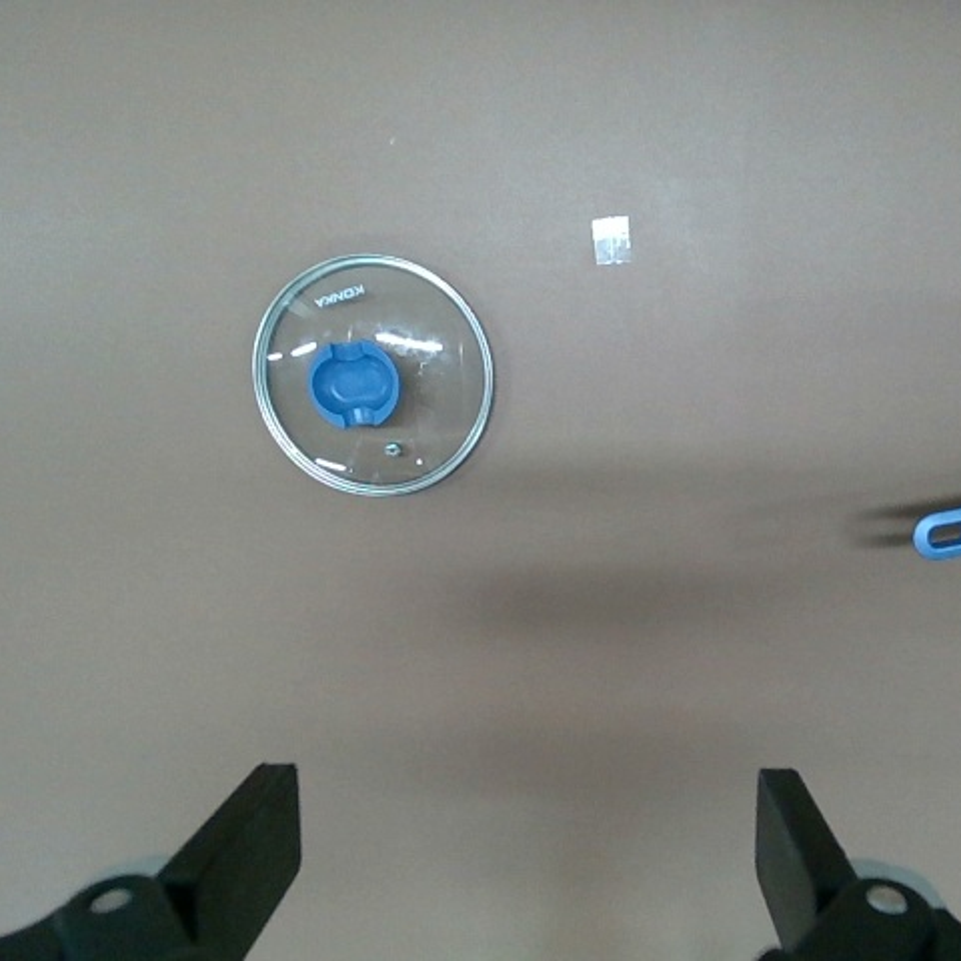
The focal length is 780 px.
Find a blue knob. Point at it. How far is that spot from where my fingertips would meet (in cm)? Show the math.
Where the fingertips would meet: at (532, 782), depth ≈ 16.4 cm
Blue knob: at (355, 381), depth ≈ 50.5 cm
Ahead = object depth − fingertip depth = 50.5 − 16.4 = 34.1 cm
Right of the fingertips ≈ -13.7 cm
Down from the fingertips ≈ -13.3 cm
Total distance = √(ahead² + right² + down²) = √(34.1² + (-13.7)² + (-13.3)²) = 39.1 cm
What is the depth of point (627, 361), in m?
0.545
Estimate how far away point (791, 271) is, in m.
0.529
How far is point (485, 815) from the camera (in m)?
0.623
